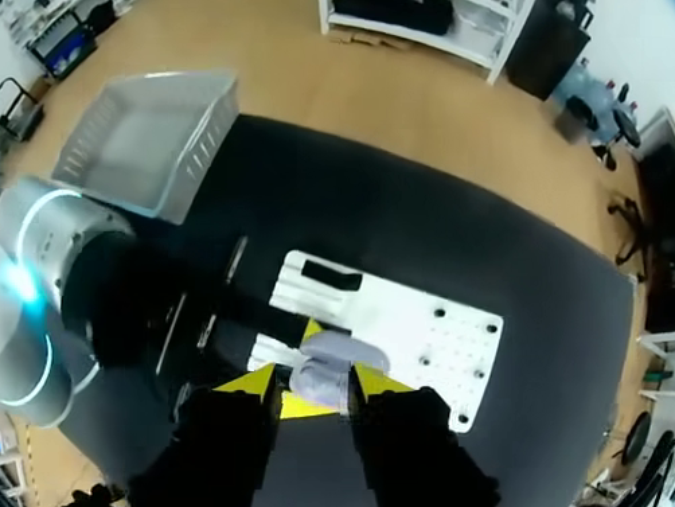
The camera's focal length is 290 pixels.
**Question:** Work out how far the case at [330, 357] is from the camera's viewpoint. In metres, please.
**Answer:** ~0.143 m

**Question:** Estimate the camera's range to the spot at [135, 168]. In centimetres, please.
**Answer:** ~38.9 cm

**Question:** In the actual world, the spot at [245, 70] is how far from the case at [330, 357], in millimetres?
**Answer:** ~1801 mm

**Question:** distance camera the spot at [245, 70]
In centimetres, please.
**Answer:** ~140.2 cm

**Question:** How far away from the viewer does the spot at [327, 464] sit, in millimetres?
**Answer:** ~285 mm

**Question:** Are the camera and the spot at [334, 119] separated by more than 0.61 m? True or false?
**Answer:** True

